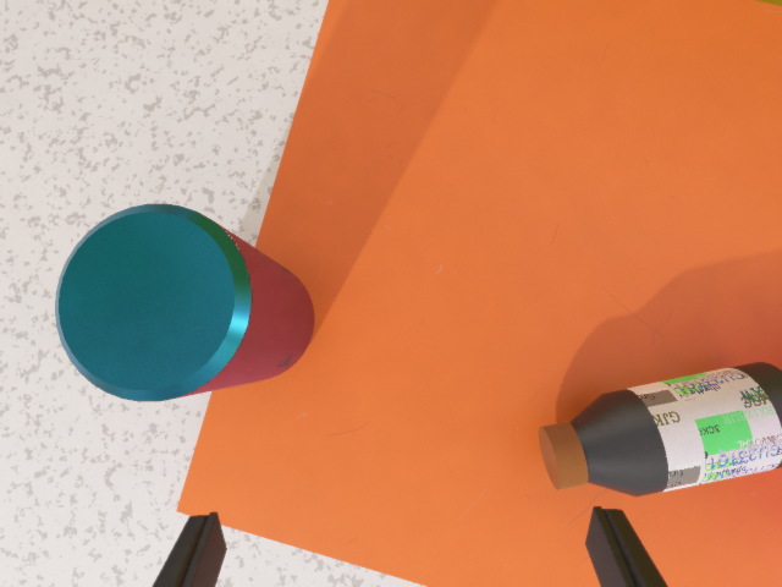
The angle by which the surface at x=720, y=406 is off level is 30 degrees.
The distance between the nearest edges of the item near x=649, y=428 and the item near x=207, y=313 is 5 in.
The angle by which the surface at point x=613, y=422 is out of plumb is 43 degrees.
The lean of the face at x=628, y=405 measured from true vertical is 36 degrees.
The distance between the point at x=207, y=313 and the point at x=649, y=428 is 8 in.
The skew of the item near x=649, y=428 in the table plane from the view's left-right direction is 12 degrees.
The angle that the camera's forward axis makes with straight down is 6 degrees.
